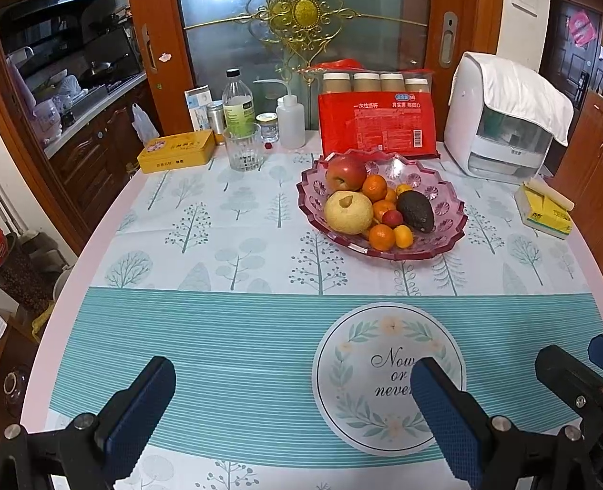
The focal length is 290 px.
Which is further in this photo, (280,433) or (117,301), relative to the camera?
(117,301)

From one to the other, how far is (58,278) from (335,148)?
1454mm

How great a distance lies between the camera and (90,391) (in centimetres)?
29.7

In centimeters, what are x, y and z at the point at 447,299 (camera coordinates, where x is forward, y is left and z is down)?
(39.4, -22.0, 7.6)

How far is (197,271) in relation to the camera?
1.435ft

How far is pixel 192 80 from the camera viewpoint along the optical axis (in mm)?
659

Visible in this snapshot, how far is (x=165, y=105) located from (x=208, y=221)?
47.1cm

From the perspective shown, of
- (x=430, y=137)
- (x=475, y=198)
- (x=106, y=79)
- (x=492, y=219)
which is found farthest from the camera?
(x=106, y=79)

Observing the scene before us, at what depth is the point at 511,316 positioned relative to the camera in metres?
0.368

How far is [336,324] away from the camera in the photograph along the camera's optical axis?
1.226ft

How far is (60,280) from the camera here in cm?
110.8

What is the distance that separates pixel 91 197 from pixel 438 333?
1628mm

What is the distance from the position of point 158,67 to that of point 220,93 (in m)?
0.195

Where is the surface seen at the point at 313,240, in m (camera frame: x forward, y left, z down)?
(0.476, -0.019, -0.007)

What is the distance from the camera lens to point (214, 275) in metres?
0.432

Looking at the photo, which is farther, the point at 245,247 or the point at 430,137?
the point at 430,137

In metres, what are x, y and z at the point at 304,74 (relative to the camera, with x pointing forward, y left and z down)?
(0.533, -0.009, -0.355)

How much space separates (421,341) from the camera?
35.2 cm

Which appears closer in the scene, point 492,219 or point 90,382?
point 90,382

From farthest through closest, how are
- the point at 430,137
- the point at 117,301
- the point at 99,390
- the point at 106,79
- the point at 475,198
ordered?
the point at 106,79 → the point at 430,137 → the point at 475,198 → the point at 117,301 → the point at 99,390

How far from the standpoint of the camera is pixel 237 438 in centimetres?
27.4

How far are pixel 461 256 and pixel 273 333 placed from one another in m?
0.336

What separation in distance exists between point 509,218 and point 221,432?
66.1 centimetres
